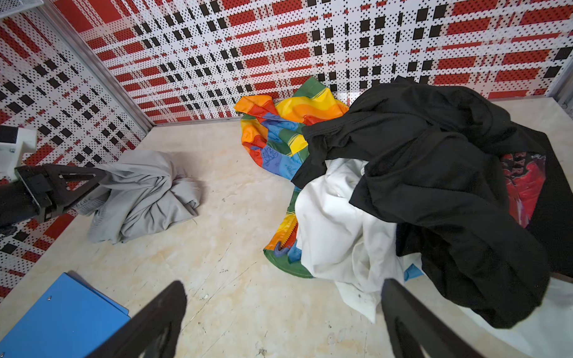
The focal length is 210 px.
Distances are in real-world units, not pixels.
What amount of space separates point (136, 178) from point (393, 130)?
52.0 cm

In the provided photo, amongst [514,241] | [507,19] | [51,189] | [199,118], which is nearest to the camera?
[514,241]

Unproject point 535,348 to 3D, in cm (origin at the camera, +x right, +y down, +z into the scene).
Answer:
(25.9, 16.5, 22.2)

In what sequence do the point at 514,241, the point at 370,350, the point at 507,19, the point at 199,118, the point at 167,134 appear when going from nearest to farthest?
the point at 514,241 < the point at 370,350 < the point at 507,19 < the point at 167,134 < the point at 199,118

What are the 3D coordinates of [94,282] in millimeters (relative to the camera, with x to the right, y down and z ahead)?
(-394, 198, 433)

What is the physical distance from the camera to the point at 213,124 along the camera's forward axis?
69.4 cm

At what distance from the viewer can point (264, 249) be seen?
37.3 centimetres

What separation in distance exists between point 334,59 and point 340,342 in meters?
0.548

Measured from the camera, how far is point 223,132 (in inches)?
25.56

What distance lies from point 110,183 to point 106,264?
0.163m

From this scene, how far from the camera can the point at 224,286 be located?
361 millimetres

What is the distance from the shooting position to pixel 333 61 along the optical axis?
53.5 centimetres

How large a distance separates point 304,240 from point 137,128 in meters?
0.850

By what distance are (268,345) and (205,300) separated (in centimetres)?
12.8

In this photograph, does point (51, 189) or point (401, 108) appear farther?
point (51, 189)

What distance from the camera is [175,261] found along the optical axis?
0.416 m

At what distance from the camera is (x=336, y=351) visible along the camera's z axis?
0.274 m

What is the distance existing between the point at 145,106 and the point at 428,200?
0.923m

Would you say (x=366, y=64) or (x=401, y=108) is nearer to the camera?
(x=401, y=108)

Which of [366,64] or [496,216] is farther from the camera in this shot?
[366,64]

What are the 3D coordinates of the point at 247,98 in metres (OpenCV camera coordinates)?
(-0.118, -0.227, 0.630)

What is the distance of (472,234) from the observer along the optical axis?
0.171 metres

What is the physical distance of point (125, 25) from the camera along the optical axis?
56.5 centimetres
